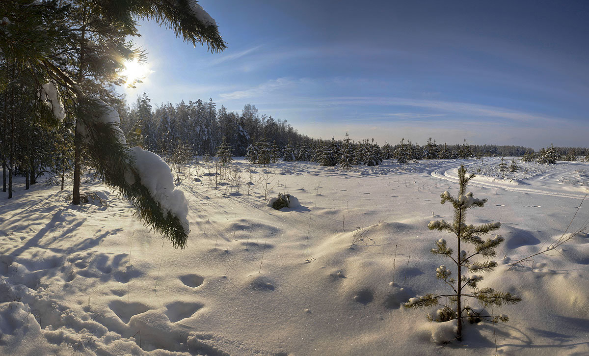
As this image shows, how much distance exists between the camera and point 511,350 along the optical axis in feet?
6.44

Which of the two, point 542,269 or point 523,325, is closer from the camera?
point 523,325

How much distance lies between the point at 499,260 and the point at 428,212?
277 cm

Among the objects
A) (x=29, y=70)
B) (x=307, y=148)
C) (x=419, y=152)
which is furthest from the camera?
(x=419, y=152)

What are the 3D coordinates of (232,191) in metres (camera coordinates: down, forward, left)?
(0.49, 9.23, 2.28)

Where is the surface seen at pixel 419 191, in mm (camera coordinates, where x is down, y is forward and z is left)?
(524, 9562, -4777)

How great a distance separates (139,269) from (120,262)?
16.0 inches

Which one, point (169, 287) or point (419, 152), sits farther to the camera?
point (419, 152)

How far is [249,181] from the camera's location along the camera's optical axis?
11.6 meters

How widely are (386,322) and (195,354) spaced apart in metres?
1.79

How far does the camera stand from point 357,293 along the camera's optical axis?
113 inches

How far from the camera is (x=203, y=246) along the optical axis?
416 cm

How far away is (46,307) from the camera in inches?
99.9

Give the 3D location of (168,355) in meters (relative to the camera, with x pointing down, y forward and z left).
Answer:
(1.50, 2.13, 1.07)

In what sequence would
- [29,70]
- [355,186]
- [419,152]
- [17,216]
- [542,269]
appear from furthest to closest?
[419,152], [355,186], [17,216], [542,269], [29,70]

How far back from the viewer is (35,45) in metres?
1.24

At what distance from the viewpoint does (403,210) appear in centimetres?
621

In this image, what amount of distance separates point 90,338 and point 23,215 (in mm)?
5537

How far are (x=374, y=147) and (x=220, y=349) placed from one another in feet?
99.5

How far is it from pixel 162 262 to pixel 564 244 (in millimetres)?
5571

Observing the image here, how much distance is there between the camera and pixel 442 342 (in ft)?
7.11

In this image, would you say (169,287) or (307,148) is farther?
(307,148)

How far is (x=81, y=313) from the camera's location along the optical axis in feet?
8.14
